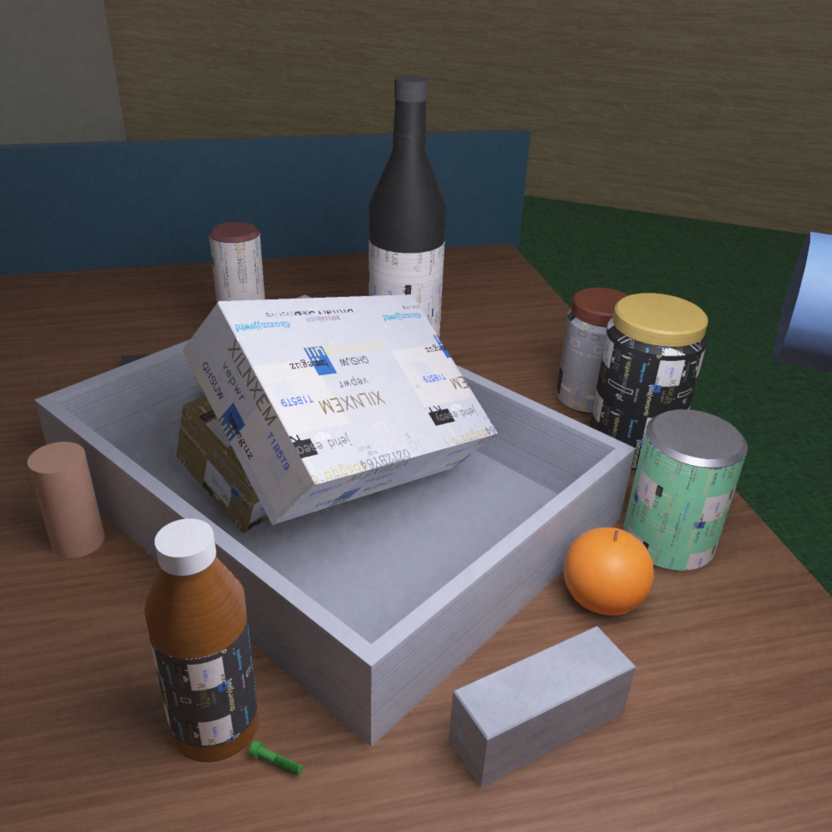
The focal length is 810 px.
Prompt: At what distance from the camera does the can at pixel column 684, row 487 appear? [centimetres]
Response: 59.1

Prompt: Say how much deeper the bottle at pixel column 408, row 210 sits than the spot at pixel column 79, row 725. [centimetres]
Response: 25.1

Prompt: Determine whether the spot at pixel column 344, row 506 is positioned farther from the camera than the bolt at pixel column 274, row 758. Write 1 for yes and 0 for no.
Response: 1

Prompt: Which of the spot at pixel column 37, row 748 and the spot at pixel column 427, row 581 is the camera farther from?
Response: spot at pixel column 427, row 581

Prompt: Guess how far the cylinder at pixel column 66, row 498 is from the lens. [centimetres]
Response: 60.0

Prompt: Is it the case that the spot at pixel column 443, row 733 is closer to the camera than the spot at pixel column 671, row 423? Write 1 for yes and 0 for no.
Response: 1

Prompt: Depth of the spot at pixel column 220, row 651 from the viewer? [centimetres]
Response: 44.3

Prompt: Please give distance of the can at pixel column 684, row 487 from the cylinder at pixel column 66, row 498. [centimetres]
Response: 45.6

